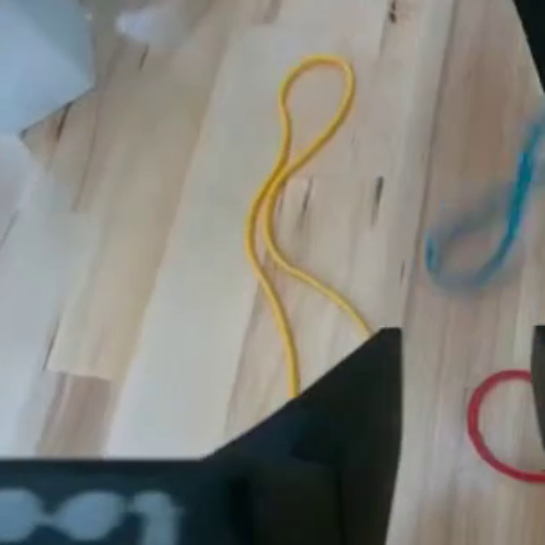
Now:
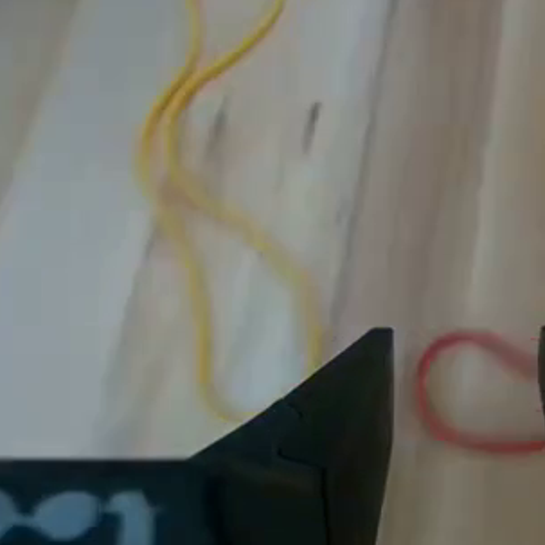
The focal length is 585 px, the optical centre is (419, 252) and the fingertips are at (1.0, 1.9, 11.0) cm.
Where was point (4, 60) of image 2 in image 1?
[156, 170]
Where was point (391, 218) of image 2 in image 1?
[444, 273]
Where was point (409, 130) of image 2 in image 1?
[458, 192]
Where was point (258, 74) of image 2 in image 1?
[333, 160]
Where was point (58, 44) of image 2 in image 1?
[190, 154]
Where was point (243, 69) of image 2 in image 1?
[322, 157]
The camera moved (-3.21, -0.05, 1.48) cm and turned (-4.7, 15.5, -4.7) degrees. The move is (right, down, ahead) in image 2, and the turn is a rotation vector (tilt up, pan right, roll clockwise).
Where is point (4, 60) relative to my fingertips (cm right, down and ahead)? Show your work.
In image 1: (156, 170)
Lens distortion: small
With the camera's turn undone = (156, 170) rotated by (4.7, -15.5, 4.7) degrees = (-62, 67)
Disparity in x = -62 - 4 = -66 px
Pixels from centre = -62 - 419 = -481 px
Depth = (focal length · move right - pixels from centre · move ahead) / disparity = (585 · (-3.21) - (-481) · 1.48) / (-66) = (-1877.85 - (-711.88)) / (-66) = -1165.97 / (-66) = 17.7 cm
Right of the camera ≈ -12.7 cm
Down from the camera ≈ -5.9 cm
Offset = (right, down, depth) - fingertips = (-12.7, -5.9, 17.7) - (1.0, 1.9, 11.0) = (-13.7, -7.8, 6.7) cm
Is that point where the fingertips would close? no
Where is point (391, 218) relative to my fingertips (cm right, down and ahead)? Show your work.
In image 1: (444, 273)
Lens distortion: small
With the camera's turn undone = (444, 273) rotated by (4.7, -15.5, 4.7) degrees = (284, 220)
Disparity in x = 284 - 391 = -107 px
Pixels from centre = 284 - 419 = -135 px
Depth = (focal length · move right - pixels from centre · move ahead) / disparity = (585 · (-3.21) - (-135) · 1.48) / (-107) = (-1877.85 - (-199.8)) / (-107) = -1678.05 / (-107) = 15.7 cm
Right of the camera = (x - centre x) · depth / focal length = (391 - 419) · 15.7 / 585 = -0.8 cm
Down from the camera = (y - centre y) · depth / focal length = (218 - 252) · 15.7 / 585 = -0.9 cm
Offset = (right, down, depth) - fingertips = (-0.8, -0.9, 15.7) - (1.0, 1.9, 11.0) = (-1.8, -2.8, 4.7) cm
Is that point where the fingertips would close? no
